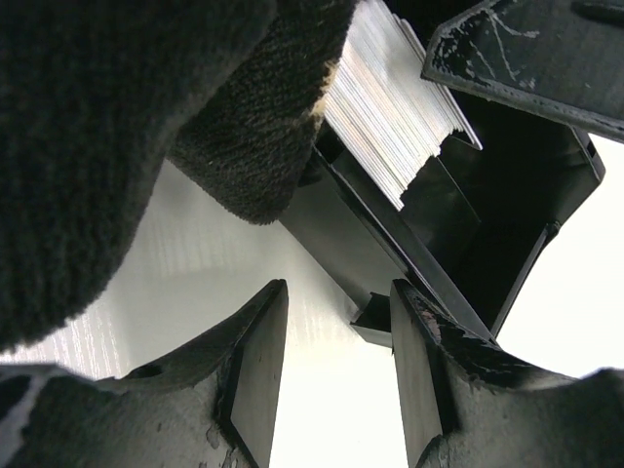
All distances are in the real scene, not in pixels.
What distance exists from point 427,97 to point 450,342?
3.48 inches

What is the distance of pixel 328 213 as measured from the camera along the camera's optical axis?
143 mm

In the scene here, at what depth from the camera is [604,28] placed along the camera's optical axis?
88 millimetres

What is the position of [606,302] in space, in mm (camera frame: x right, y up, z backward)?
(246, -57, -331)

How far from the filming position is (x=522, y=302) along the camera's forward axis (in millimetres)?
274

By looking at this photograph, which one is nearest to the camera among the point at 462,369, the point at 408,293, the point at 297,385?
the point at 462,369

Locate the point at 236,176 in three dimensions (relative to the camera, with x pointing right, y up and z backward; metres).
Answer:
(-0.017, 0.013, -0.100)

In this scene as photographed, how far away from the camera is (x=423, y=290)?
5.70 inches

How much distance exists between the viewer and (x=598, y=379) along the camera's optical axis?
32 millimetres

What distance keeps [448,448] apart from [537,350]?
10.06 inches

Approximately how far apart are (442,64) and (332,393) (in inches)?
5.98

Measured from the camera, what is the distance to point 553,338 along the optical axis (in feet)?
0.95

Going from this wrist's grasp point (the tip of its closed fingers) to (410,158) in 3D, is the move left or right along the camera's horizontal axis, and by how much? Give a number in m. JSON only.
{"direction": "right", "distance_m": 0.023}

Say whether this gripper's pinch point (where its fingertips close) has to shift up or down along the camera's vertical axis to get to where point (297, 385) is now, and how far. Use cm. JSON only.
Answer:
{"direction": "down", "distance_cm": 4.9}

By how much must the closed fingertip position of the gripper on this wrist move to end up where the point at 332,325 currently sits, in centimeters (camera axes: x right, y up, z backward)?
(0.1, -2.4, -5.1)

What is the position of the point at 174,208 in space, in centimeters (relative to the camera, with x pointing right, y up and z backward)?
(-5.4, 1.0, -16.9)

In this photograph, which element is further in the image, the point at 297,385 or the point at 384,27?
the point at 297,385

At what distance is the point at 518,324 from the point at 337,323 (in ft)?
0.47

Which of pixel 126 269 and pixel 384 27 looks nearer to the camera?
pixel 384 27

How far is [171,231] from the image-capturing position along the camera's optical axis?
0.17 m

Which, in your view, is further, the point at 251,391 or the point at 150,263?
the point at 150,263

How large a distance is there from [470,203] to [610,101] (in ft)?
0.52

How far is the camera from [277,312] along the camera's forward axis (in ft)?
0.40

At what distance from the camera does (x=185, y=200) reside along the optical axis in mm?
172

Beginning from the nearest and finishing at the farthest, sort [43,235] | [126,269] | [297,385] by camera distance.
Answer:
[43,235]
[126,269]
[297,385]

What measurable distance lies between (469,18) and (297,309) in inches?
5.28

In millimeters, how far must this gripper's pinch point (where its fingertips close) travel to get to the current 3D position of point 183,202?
71
